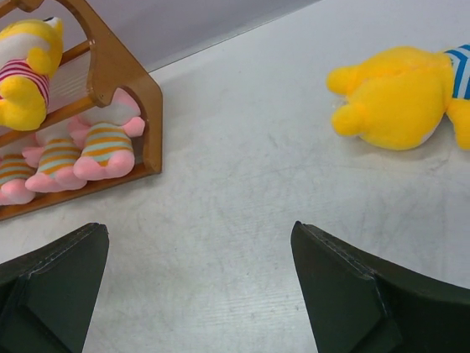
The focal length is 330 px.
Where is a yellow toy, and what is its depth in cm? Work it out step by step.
Location: (399, 92)
Endpoints: (398, 47), (399, 150)
Size in pixels = sqrt((399 - 398)^2 + (150 - 47)^2) = 103 px
Actual size ≈ 11.6 cm
Depth = focal length * actual size / size in pixels = 330 * 11.6 / 103 = 37.2 cm
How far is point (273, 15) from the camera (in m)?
0.591
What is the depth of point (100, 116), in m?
0.528
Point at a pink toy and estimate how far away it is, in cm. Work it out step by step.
Location: (105, 131)
Endpoints: (73, 137), (142, 131)
Size in pixels = sqrt((142 - 73)^2 + (137 - 131)^2) = 69 px
Actual size ≈ 11.9 cm
Depth = focal length * actual size / size in pixels = 330 * 11.9 / 69 = 56.9 cm
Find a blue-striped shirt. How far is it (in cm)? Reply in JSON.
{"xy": [462, 88], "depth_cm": 32.5}
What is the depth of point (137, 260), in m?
0.502
